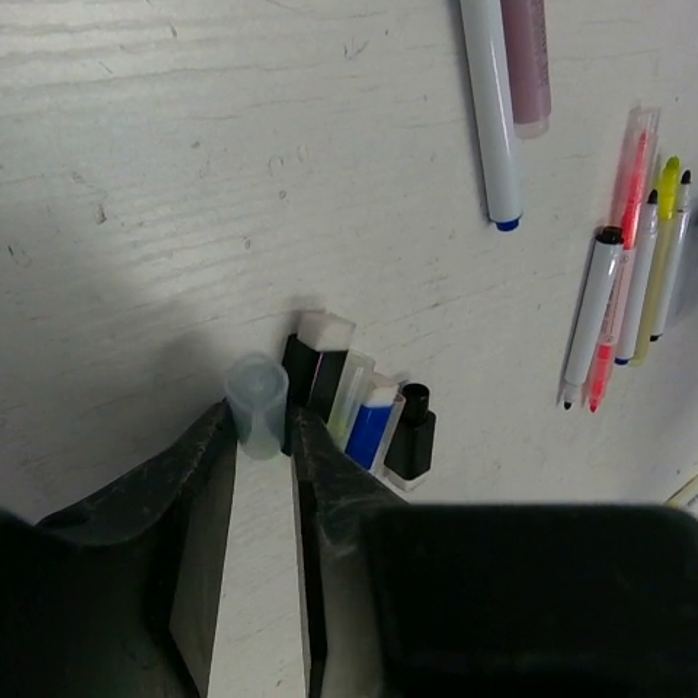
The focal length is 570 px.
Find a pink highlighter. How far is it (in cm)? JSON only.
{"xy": [535, 86], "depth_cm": 15.7}
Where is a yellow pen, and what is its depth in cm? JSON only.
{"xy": [668, 182], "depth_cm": 23.5}
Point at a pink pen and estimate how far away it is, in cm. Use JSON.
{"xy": [643, 122], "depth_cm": 21.3}
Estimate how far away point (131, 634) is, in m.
0.063
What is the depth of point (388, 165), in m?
0.150
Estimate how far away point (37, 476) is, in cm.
12.7
